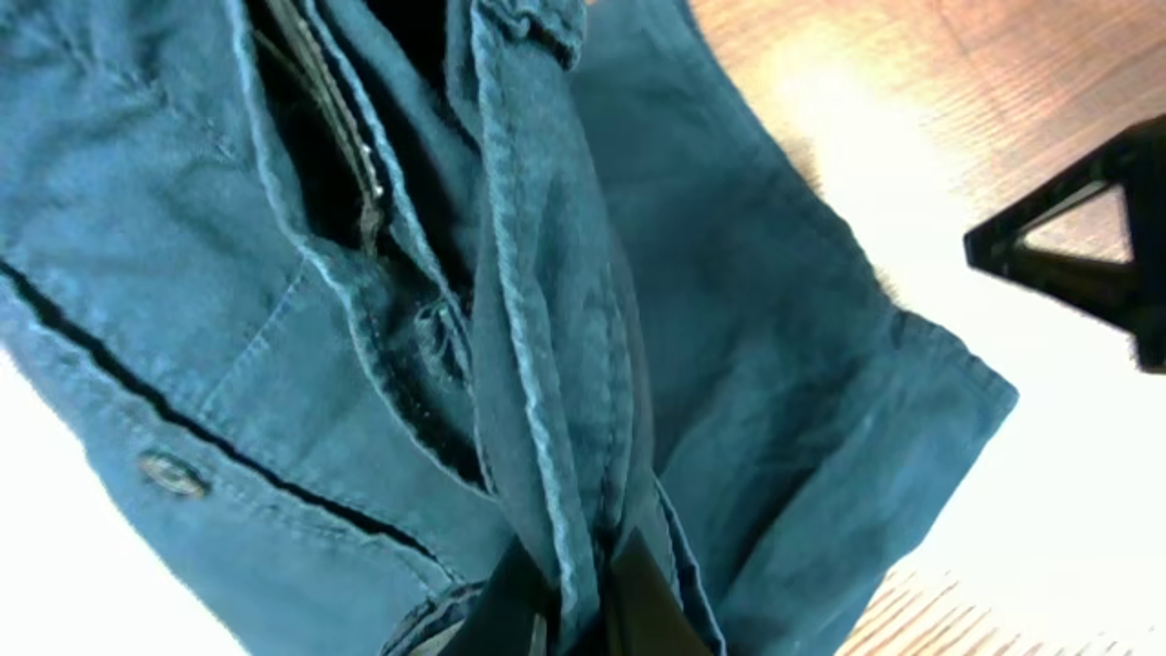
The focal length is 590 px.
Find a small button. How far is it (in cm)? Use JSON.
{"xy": [173, 476], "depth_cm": 20.7}
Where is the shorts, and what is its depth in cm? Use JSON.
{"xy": [365, 274], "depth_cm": 21.8}
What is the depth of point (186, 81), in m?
0.223
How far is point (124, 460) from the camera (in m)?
0.207
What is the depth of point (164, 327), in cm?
20.9
